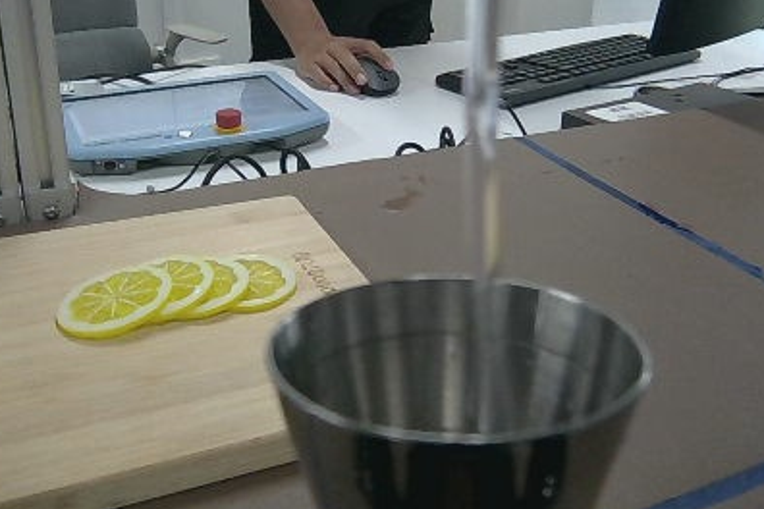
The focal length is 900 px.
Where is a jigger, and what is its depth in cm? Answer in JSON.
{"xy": [458, 450], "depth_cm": 9.8}
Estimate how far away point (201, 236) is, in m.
0.548
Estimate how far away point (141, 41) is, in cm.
212.5
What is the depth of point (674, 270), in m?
0.552
